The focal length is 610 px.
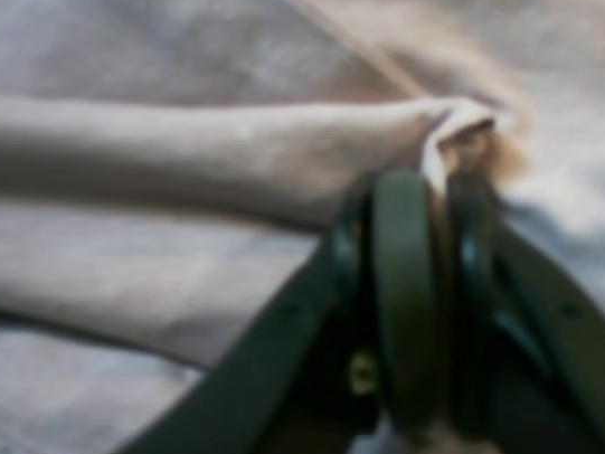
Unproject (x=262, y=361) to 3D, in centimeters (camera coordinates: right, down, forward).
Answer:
(-0.4, 1.6, 7.6)

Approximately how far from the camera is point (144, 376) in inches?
5.32

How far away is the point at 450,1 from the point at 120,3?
68 millimetres

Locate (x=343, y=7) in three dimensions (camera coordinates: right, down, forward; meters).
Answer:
(0.010, -0.046, 0.134)

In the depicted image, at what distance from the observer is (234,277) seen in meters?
0.129

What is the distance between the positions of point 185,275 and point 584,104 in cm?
9.0

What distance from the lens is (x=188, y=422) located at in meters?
0.068

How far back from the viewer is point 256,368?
0.075 m

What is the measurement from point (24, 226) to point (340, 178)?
6.6cm

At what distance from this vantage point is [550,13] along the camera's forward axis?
12.6 cm

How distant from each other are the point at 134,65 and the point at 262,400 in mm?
93

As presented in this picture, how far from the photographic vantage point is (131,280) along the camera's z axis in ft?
0.437

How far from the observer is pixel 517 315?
7.9cm

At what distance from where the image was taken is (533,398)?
0.075 m

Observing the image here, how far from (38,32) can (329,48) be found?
6.0 centimetres

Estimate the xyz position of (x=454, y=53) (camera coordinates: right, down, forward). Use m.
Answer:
(0.032, -0.037, 0.129)

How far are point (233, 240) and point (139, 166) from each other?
0.076ft

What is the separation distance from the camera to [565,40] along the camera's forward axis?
12.5 centimetres
